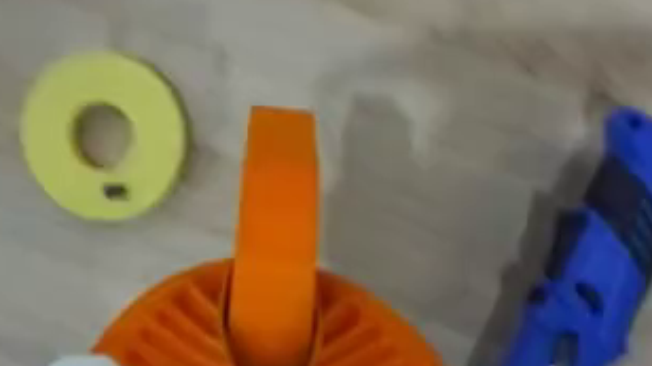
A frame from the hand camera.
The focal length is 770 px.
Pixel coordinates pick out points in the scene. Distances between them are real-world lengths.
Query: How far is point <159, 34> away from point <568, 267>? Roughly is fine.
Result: approximately 24 centimetres
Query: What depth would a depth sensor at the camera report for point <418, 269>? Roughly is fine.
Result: approximately 43 centimetres
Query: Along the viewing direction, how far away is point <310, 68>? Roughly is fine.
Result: approximately 42 centimetres
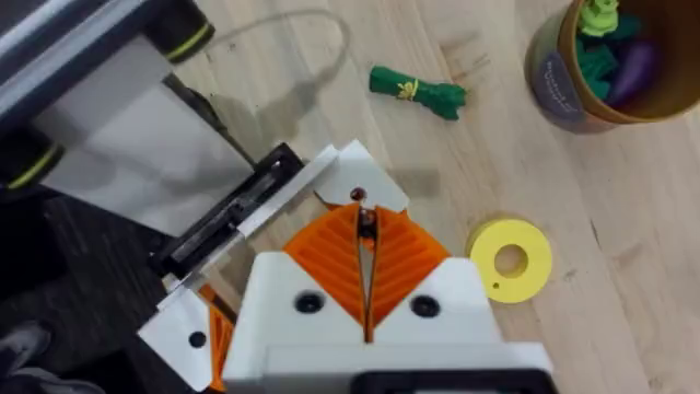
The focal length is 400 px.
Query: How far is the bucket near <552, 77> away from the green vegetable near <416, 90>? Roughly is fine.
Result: approximately 13 centimetres
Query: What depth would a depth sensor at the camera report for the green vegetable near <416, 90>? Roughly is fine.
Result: approximately 40 centimetres
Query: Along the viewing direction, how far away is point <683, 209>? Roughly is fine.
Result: approximately 45 centimetres
